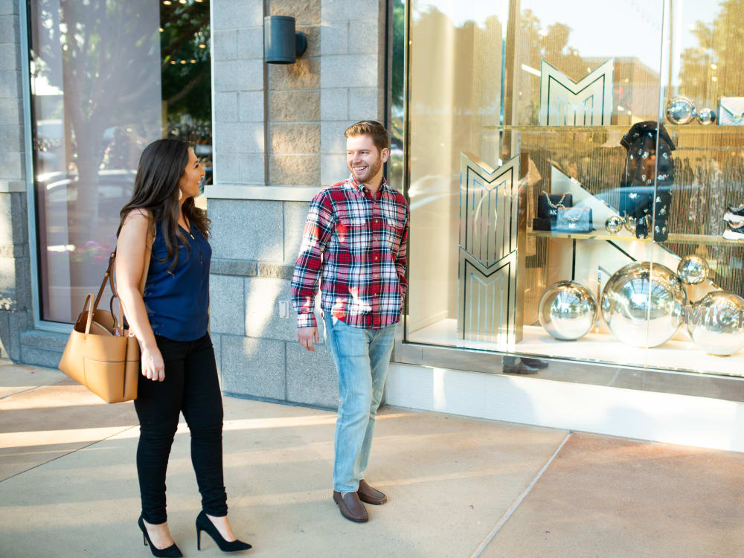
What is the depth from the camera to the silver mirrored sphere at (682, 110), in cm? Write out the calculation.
Edges: (666, 110), (696, 110)
Actual size across the line of sight: about 18.3 cm
Apparent size = 696 - 666 = 30 px
Focal length: about 770 px
Depth = focal length * actual size / apparent size = 770 * 18.3 / 30 = 469.7 cm
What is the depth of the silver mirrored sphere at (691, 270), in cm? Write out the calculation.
Edges: (677, 270), (709, 270)
Actual size across the line of sight: about 20.5 cm
Apparent size = 709 - 677 = 32 px
Depth = focal length * actual size / apparent size = 770 * 20.5 / 32 = 493.3 cm
